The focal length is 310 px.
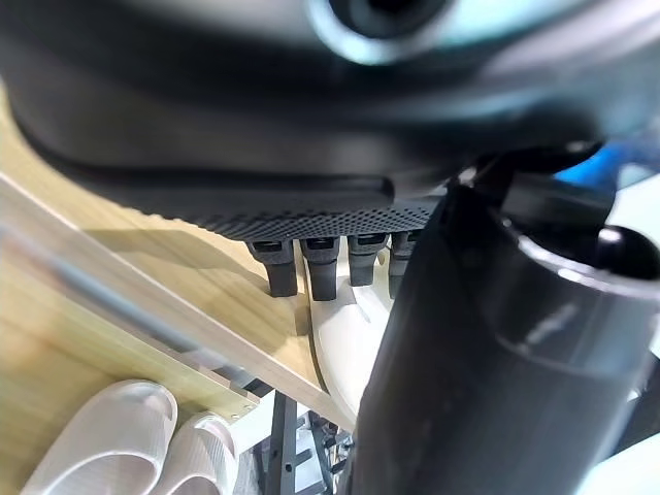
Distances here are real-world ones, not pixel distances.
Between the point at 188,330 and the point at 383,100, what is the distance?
0.433 feet

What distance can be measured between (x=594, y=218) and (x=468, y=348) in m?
0.030

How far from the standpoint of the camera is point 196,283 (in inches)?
5.71

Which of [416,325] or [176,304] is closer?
[416,325]

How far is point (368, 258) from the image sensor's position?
13.9 cm

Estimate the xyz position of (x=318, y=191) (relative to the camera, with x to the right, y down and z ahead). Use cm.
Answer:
(-0.5, -1.3, 6.0)

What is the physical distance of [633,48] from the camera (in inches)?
1.60

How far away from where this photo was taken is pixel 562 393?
0.053 meters

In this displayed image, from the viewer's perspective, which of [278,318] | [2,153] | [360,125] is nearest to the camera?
[360,125]

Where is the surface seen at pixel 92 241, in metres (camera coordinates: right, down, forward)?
(-0.092, -0.007, 0.115)

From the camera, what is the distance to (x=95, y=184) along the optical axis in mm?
61

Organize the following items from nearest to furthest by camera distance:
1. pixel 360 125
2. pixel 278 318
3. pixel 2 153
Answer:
pixel 360 125, pixel 2 153, pixel 278 318

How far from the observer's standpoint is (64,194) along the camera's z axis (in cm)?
11.4

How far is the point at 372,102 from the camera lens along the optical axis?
0.154 feet

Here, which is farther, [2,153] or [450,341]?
[2,153]

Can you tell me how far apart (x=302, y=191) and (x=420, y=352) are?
0.039 metres

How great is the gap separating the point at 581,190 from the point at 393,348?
0.045 metres

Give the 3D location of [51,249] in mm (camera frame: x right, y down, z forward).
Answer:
(-106, -4, 113)

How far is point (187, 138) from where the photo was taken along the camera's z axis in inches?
2.04

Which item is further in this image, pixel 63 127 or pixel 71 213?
pixel 71 213

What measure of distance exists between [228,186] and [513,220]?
52 millimetres

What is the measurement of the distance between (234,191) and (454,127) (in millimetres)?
41

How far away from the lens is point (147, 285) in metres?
0.127
